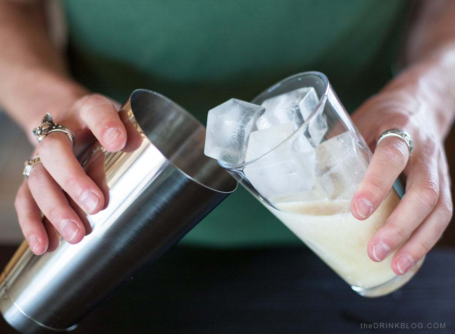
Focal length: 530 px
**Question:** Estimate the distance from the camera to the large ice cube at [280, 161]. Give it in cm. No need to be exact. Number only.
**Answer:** 31

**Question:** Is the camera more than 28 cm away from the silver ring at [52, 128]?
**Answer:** Yes.

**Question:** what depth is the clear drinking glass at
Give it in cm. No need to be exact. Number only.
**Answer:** 33

